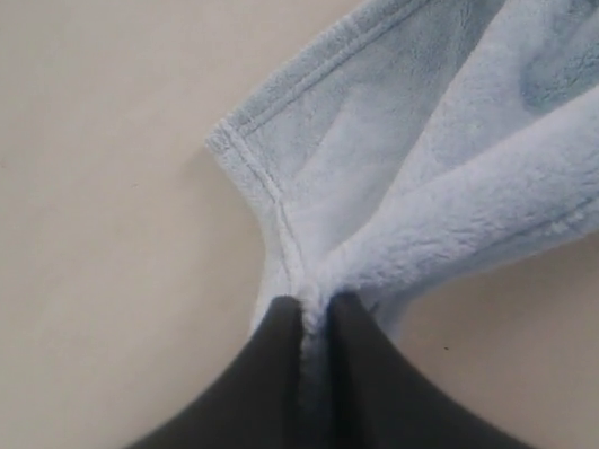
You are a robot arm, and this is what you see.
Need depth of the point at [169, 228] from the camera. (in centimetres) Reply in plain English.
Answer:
The camera is separated from the point at [169, 228] by 36.7 cm.
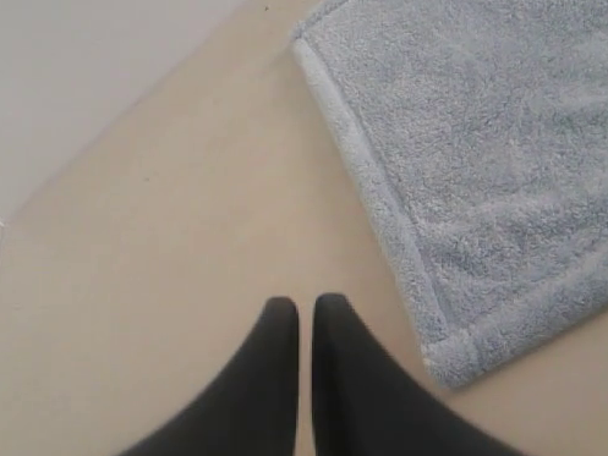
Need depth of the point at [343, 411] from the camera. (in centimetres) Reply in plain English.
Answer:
The camera is separated from the point at [343, 411] by 7.5 cm.
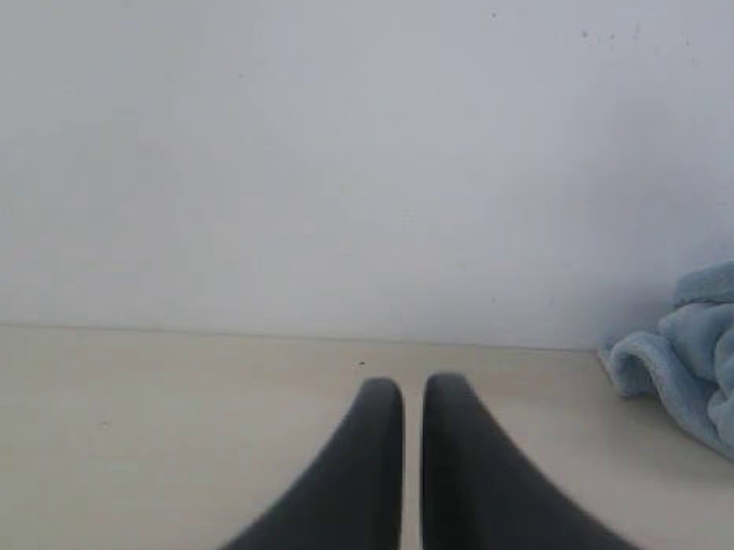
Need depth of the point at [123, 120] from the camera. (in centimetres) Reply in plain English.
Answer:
The camera is separated from the point at [123, 120] by 65.2 cm.
